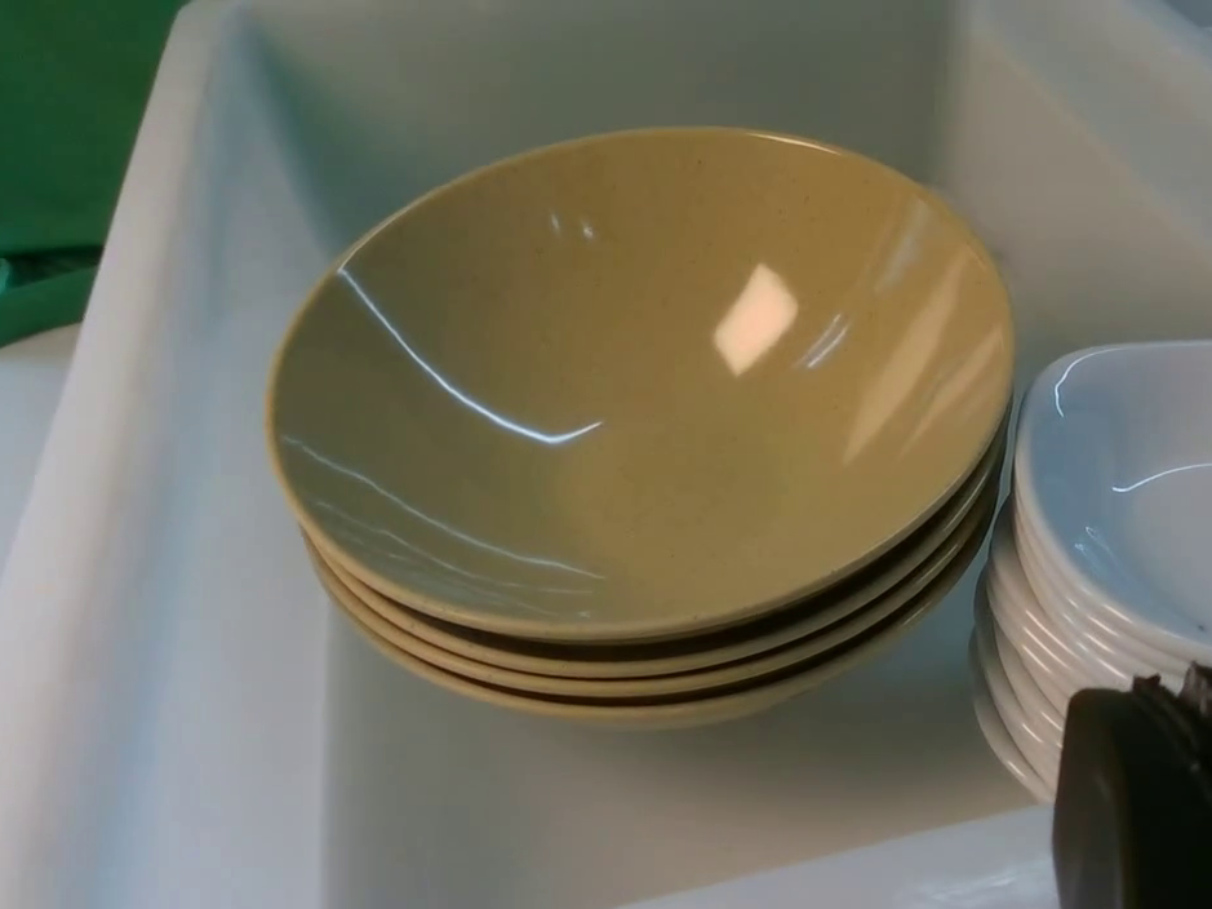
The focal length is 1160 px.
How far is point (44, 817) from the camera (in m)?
0.222
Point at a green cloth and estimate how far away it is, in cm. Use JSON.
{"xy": [20, 72], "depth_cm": 61.0}
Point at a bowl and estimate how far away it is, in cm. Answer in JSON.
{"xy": [644, 366], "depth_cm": 42.6}
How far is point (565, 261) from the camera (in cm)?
42.6
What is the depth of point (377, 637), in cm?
32.2
